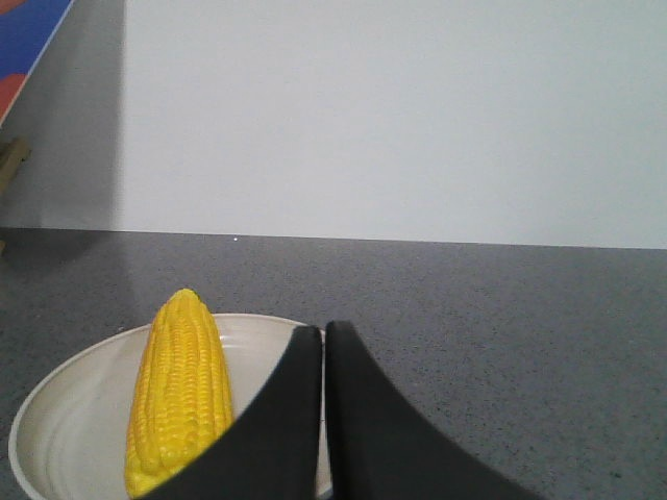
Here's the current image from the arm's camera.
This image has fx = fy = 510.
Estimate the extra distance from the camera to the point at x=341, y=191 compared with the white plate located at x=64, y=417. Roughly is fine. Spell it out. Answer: Thirty-eight centimetres.
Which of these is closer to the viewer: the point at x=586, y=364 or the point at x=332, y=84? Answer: The point at x=586, y=364.
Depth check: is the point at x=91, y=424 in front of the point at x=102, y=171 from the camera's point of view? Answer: Yes.
